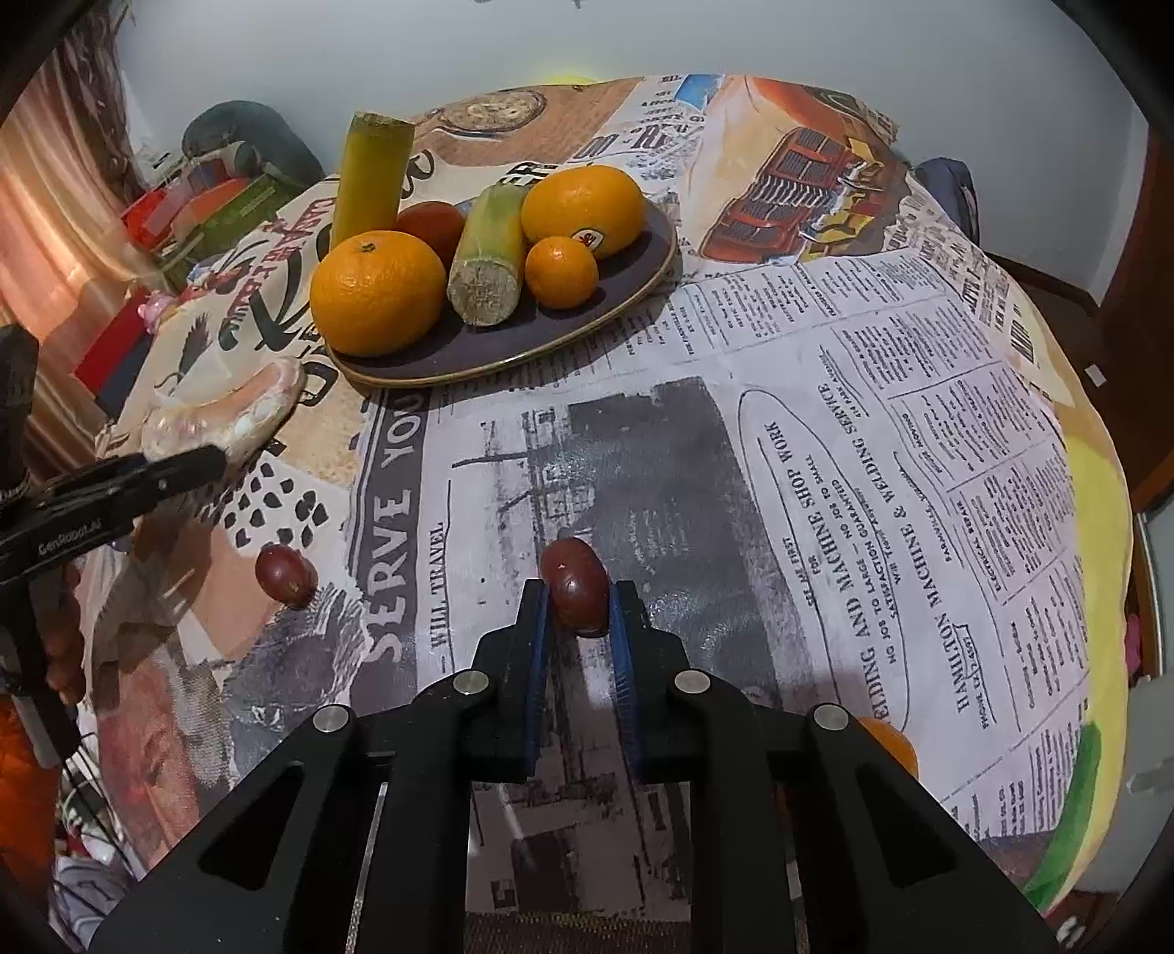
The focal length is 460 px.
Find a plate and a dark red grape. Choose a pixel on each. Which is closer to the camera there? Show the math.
Plate: at (632, 292), depth ≈ 17.5 cm
Dark red grape: at (577, 583), depth ≈ 11.8 cm
Compare the depths: 11.8 < 17.5
Closer: dark red grape
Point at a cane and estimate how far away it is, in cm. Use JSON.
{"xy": [487, 254], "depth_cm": 17.6}
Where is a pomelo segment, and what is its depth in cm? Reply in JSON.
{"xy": [228, 417], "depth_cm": 18.2}
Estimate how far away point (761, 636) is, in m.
0.116
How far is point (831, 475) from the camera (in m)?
0.136
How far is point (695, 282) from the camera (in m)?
0.194
